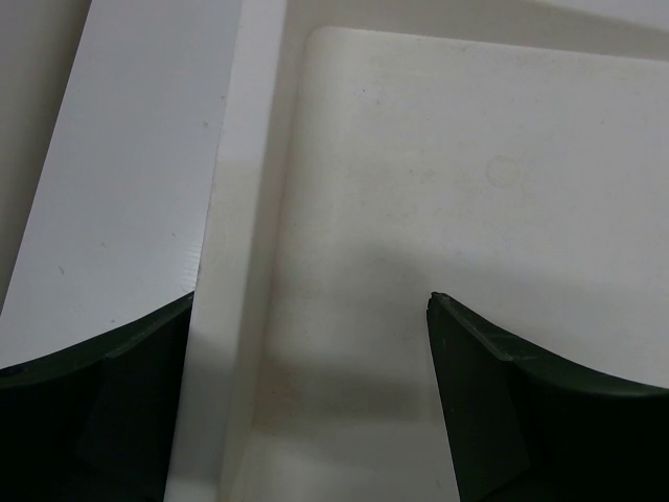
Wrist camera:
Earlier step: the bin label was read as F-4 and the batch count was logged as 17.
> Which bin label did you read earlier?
The bin label I read was F-4.
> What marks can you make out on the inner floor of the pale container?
There are a few small specks and a faint ring-shaped mark on it.
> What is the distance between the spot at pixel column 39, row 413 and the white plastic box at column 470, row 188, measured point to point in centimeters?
I'd say 13.8 centimetres.
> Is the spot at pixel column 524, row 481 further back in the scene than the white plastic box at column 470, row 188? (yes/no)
no
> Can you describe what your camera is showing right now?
I see the inside corner and raised rim of an empty-looking white container on a pale surface, with my two dark gripper fingers at the bottom of the view.
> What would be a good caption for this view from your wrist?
Dark gripper fingers reaching over the edge of a white container.
